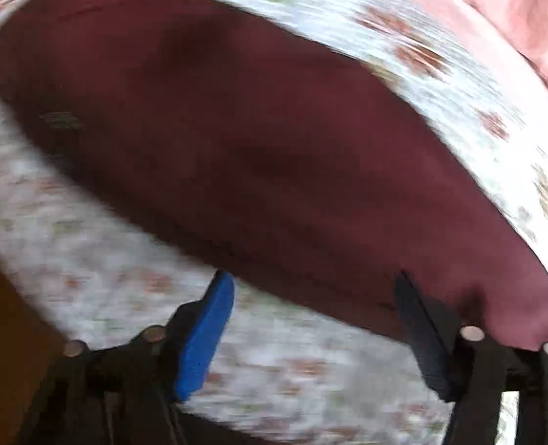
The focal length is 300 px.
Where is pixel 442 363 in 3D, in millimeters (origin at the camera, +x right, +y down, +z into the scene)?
(44, 40, 66)

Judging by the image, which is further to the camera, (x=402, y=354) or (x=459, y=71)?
(x=459, y=71)

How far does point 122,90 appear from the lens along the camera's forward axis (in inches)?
7.09

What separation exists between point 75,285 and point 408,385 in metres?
0.226

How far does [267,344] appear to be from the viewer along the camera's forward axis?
161 millimetres

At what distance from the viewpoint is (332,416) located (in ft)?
0.520

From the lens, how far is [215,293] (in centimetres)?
10.0

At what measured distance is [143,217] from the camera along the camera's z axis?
0.164 metres

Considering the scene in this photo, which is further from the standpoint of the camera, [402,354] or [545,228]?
[545,228]

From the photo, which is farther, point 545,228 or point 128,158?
point 545,228

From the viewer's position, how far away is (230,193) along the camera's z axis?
0.186 meters

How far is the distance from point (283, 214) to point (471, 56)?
2.155ft

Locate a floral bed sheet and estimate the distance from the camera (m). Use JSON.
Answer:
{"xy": [68, 251], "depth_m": 0.144}

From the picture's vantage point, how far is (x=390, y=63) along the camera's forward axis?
0.320 m

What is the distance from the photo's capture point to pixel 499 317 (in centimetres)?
23.7

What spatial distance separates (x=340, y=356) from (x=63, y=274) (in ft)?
0.568

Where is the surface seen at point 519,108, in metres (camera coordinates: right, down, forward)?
(0.622, -0.289, 0.536)

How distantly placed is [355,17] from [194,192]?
34.8cm
